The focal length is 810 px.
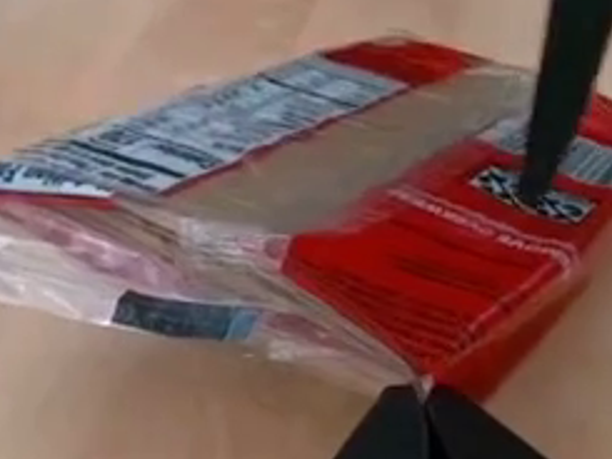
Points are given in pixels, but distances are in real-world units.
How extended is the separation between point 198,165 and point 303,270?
3.6 centimetres

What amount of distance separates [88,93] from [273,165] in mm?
105

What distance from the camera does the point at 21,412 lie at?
0.587 ft

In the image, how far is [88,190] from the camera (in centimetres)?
15.1

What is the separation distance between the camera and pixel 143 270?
14.2 centimetres

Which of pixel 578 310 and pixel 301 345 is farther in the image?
pixel 578 310

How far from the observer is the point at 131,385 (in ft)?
0.603

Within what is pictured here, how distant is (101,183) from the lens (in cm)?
15.2

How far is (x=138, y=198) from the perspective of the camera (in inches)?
5.88

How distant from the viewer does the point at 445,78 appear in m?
0.200

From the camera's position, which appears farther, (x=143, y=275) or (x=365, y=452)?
(x=143, y=275)

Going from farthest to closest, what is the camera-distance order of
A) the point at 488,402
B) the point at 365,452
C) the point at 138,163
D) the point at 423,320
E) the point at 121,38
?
1. the point at 121,38
2. the point at 488,402
3. the point at 138,163
4. the point at 423,320
5. the point at 365,452

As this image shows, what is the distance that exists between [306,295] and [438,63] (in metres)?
0.095

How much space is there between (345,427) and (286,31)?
14.2cm

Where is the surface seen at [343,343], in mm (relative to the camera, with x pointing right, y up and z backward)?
(6, -19, -131)

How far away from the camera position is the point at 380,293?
135mm

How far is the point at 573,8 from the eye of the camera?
0.127 metres

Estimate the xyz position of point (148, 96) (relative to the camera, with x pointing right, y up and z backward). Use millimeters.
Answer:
(-46, 39, -246)

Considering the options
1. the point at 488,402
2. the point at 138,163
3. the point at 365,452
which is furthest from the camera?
the point at 488,402

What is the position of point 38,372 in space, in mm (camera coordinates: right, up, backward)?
(-61, -33, -185)

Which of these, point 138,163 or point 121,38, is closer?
point 138,163

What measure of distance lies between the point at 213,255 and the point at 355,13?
15.8 centimetres

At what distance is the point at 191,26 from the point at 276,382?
0.442ft
